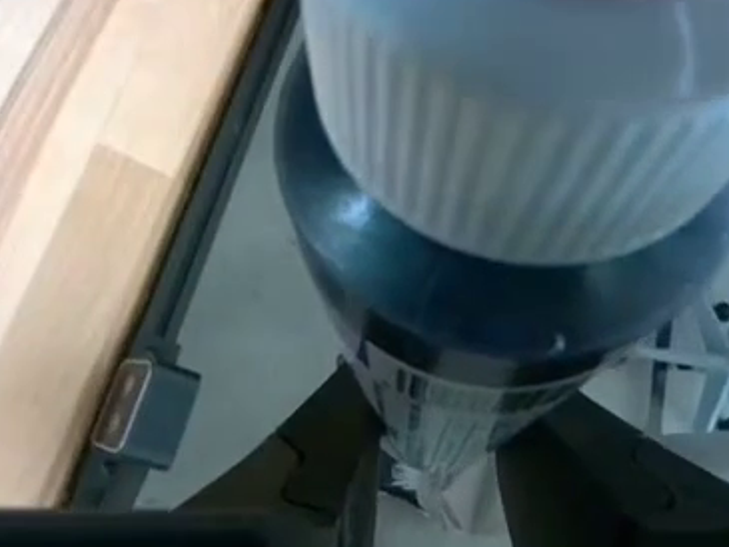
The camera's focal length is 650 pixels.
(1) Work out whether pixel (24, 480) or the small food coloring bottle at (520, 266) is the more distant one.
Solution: Pixel (24, 480)
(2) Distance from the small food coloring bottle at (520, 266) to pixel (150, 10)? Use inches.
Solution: 15.1in
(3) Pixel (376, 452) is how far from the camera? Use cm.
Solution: 9.2cm
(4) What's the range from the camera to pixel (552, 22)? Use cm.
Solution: 3.4cm
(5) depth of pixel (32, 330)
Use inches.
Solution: 12.5in
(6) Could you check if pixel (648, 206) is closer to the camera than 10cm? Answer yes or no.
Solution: Yes
